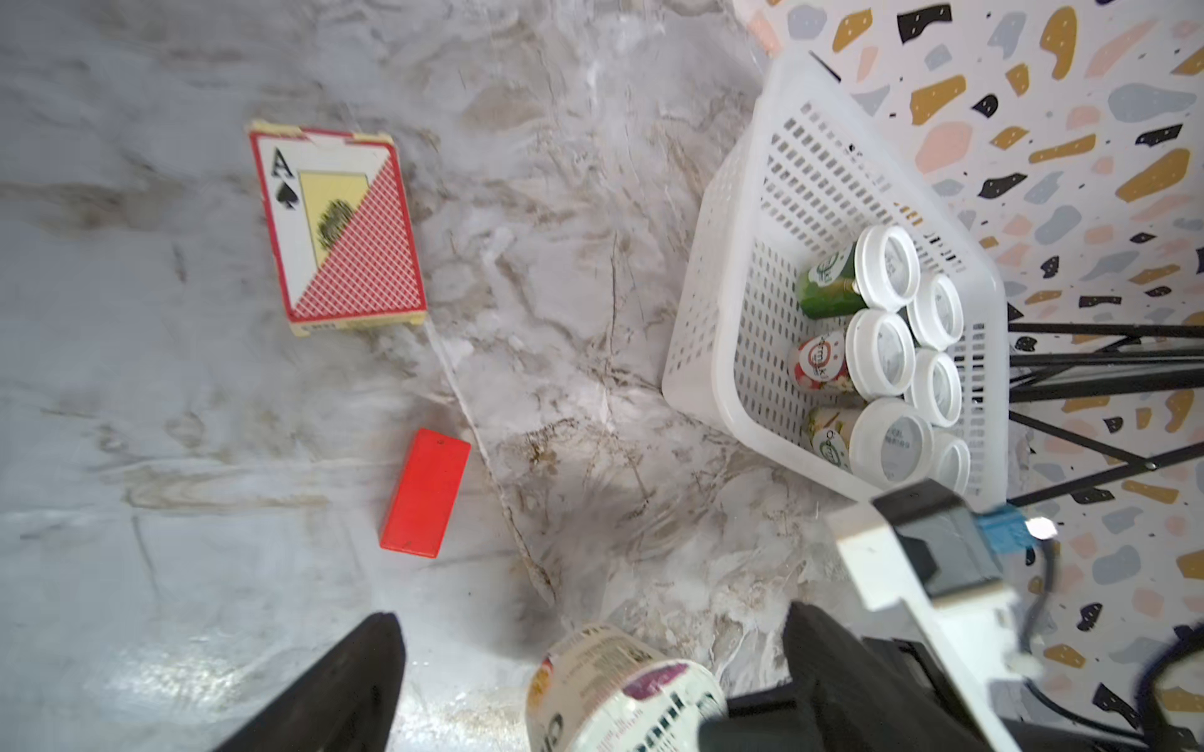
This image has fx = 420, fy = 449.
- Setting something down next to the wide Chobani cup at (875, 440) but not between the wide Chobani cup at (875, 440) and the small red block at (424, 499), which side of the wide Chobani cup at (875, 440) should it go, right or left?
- right
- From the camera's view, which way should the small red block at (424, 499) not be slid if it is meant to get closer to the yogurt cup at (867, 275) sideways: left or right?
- left
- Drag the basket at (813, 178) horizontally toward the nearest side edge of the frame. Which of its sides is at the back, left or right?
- left
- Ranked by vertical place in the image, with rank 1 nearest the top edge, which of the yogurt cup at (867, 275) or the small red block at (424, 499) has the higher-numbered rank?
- the small red block
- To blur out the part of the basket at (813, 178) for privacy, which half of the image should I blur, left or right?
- right
